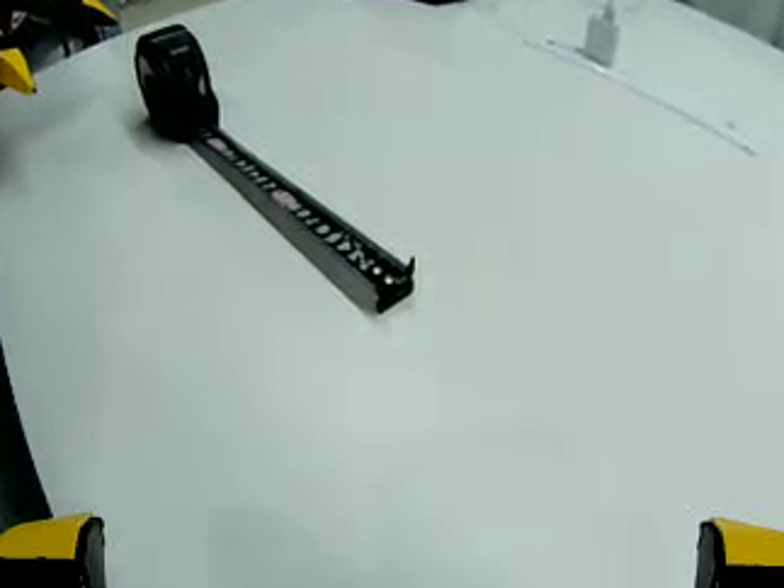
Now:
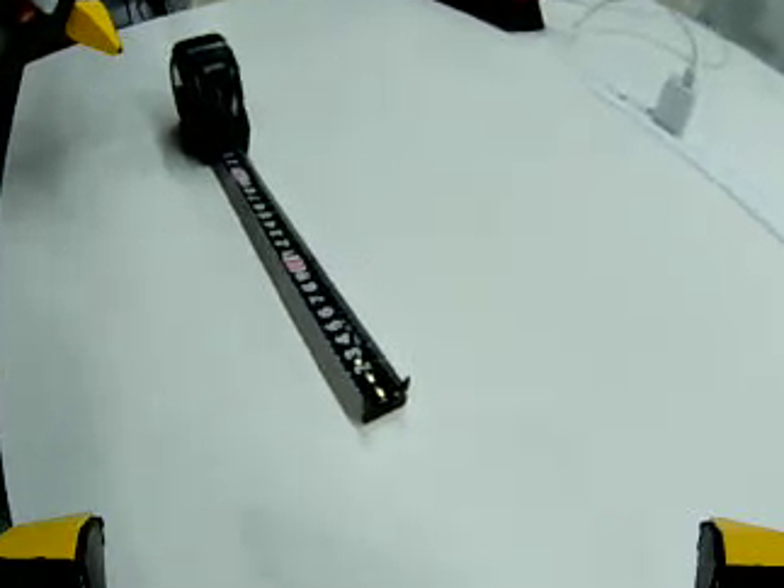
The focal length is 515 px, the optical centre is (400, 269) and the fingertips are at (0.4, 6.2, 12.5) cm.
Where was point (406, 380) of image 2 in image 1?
[410, 265]
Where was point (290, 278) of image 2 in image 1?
[284, 211]
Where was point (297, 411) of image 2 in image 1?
[305, 330]
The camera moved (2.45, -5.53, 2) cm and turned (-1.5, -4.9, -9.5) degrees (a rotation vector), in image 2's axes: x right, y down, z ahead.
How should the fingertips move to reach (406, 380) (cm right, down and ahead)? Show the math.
In image 1: (410, 265)
Lens distortion: small
Corrected for the turn = (410, 265) rotated by (1.5, 4.9, 9.5) degrees = (456, 257)
Parallax in y = 257 - 380 = -123 px
Pixels from centre = 257 - 269 = -12 px
Depth = (focal length * move down - pixels from centre * move ahead) / parallax = (515 * (-5.53) - (-12) * 2) / (-123) = (-2847.95 - (-24)) / (-123) = -2823.95 / (-123) = 23.0 cm
Right of the camera = (x - centre x) * depth / focal length = (406 - 400) * 23.0 / 515 = 0.3 cm
Down from the camera = (y - centre y) * depth / focal length = (380 - 269) * 23.0 / 515 = 5.0 cm
Offset = (right, down, depth) - fingertips = (0.3, 5.0, 23.0) - (0.4, 6.2, 12.5) = (-0.1, -1.2, 10.5) cm
Between the fingers? no
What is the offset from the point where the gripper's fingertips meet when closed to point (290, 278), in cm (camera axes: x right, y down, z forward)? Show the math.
In image 1: (284, 211)
Lens distortion: small
Corrected for the turn = (284, 211) rotated by (1.5, 4.9, 9.5) degrees = (341, 184)
Parallax in y = 184 - 278 = -94 px
Pixels from centre = 184 - 269 = -85 px
Depth = (focal length * move down - pixels from centre * move ahead) / parallax = (515 * (-5.53) - (-85) * 2) / (-94) = (-2847.95 - (-170)) / (-94) = -2677.95 / (-94) = 28.5 cm
Right of the camera = (x - centre x) * depth / focal length = (290 - 400) * 28.5 / 515 = -6.1 cm
Down from the camera = (y - centre y) * depth / focal length = (278 - 269) * 28.5 / 515 = 0.5 cm
Offset = (right, down, depth) - fingertips = (-6.1, 0.5, 28.5) - (0.4, 6.2, 12.5) = (-6.5, -5.7, 16.0) cm
Between the fingers? no
